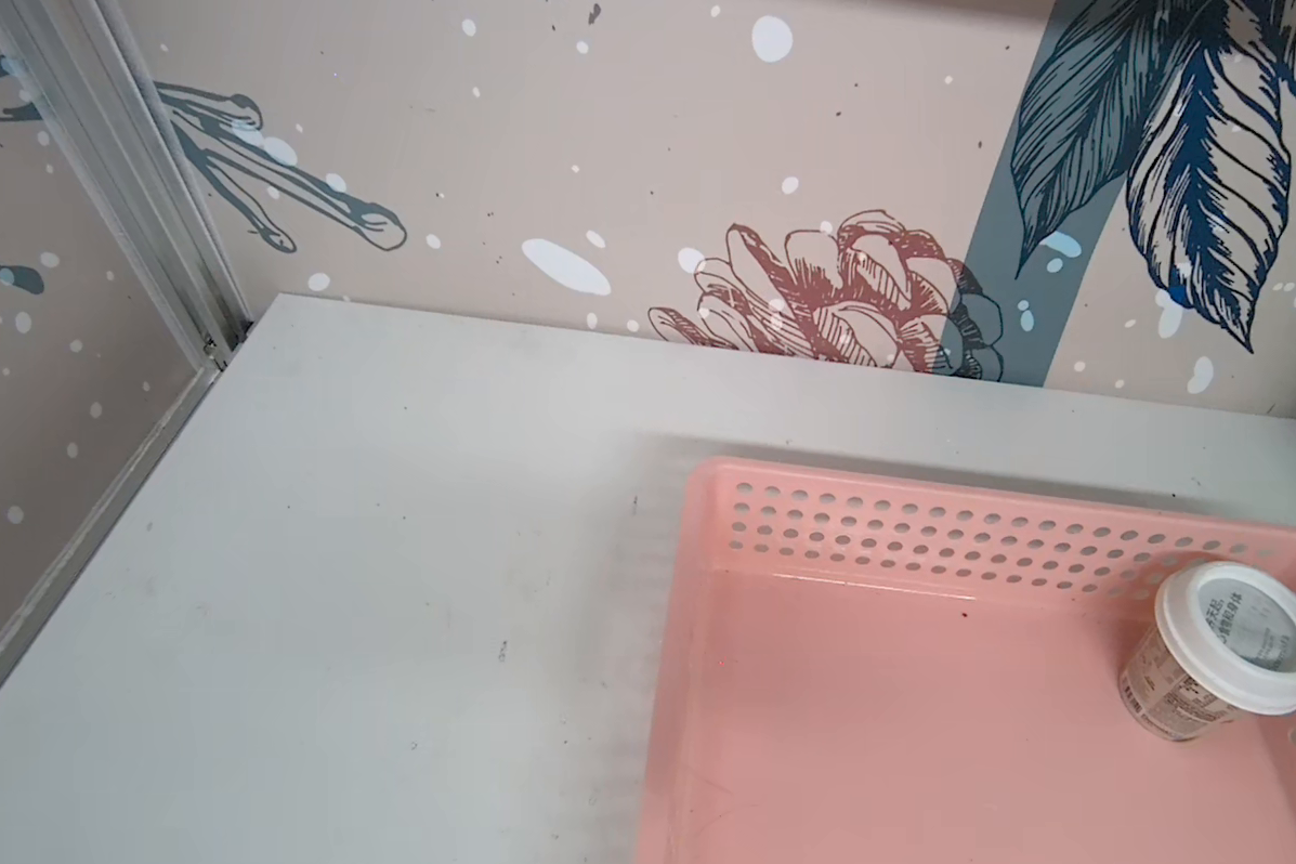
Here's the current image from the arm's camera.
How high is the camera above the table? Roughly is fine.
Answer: 37 cm
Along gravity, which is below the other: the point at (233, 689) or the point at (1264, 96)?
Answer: the point at (233, 689)
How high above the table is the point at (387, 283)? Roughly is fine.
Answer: 2 cm
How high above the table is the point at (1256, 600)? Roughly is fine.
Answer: 8 cm
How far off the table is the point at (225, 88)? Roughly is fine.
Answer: 14 cm
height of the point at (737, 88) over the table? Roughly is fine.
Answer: 17 cm
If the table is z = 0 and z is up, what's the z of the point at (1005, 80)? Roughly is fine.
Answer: 19 cm
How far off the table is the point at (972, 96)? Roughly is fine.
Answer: 18 cm
